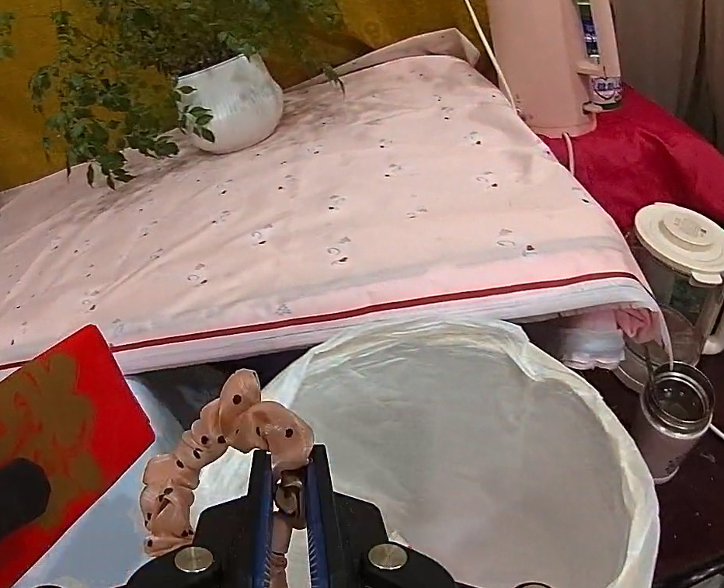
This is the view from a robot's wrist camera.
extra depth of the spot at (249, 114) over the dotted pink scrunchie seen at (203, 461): 50.2 centimetres.
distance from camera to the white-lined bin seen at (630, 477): 19.6 centimetres.
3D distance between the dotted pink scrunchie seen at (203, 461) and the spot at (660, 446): 46.7 centimetres.
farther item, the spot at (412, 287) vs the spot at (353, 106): The spot at (353, 106).
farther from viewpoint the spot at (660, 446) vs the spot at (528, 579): The spot at (660, 446).
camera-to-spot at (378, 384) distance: 32.8 centimetres.
